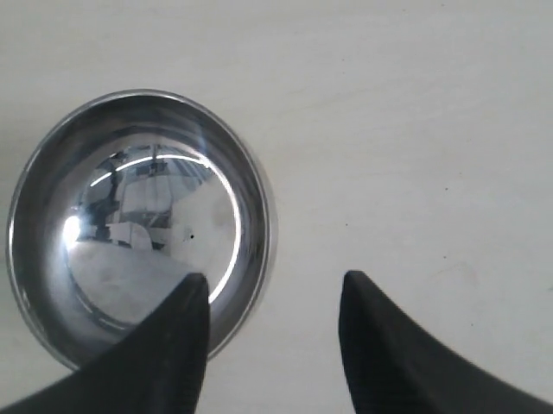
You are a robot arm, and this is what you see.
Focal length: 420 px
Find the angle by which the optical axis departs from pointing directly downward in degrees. 14 deg
